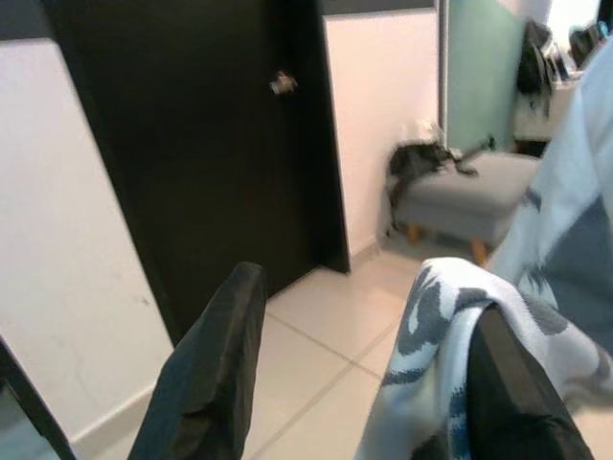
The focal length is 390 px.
What's the distance from my viewpoint to the spot at column 448, row 342? Tell me briefly.
Answer: It's 8.2cm away.
What's the z-distance of the spot at column 70, row 308 from the camera? Tell me briefly.
Answer: Its depth is about 90.9cm.
Give the depth of the spot at column 68, row 97 relative to the camera. Tell me briefly.
Answer: It's roughly 82.3cm from the lens.
Based on this photo, what's the distance between the spot at column 448, row 342 and the spot at column 143, row 434? Tell me briefly.
Answer: Just about 6.0cm.
Depth to the spot at column 528, row 388, please. Tell me briefly.
Answer: Around 6.7cm.
In this picture, how far from the camera is the spot at column 227, row 368? Tell me briefly.
Answer: Maybe 6.7cm.
